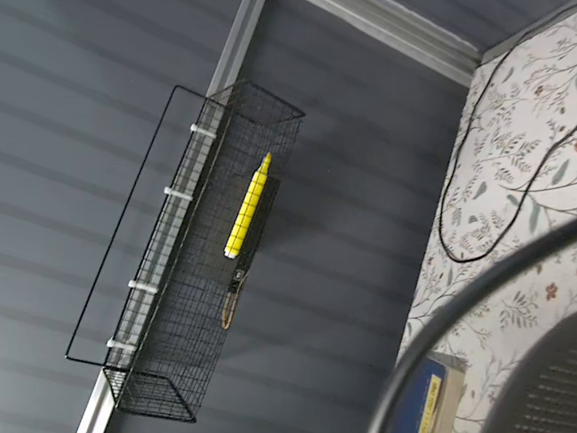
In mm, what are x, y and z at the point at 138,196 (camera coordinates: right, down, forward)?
(-198, -27, 713)

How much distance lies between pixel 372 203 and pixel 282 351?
0.254 m

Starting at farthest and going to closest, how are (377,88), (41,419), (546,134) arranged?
1. (377,88)
2. (41,419)
3. (546,134)

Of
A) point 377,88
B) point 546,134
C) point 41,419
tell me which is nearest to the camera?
point 546,134

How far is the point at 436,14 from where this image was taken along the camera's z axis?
752mm

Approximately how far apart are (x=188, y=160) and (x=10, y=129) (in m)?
0.216

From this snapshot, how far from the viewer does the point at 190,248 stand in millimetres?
717

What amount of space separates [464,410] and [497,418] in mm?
361

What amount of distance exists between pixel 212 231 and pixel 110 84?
23.3 cm

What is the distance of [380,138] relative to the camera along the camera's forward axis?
0.792 meters

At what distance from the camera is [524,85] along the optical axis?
611 mm

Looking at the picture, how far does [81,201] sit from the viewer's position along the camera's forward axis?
2.298 feet

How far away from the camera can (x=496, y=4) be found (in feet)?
2.205

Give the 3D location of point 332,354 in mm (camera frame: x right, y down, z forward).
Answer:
(72, 199, 764)

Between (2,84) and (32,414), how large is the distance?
393 mm

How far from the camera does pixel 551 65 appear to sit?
565 millimetres

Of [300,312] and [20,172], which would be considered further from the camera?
[300,312]

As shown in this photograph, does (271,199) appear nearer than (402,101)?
Yes

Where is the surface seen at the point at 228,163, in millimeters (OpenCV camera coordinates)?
(-82, -74, 731)

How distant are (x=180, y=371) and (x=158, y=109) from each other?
34.2cm

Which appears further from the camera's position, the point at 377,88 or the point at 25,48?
the point at 377,88

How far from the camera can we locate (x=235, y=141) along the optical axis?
735 mm

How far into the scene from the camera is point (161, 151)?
2.363 ft
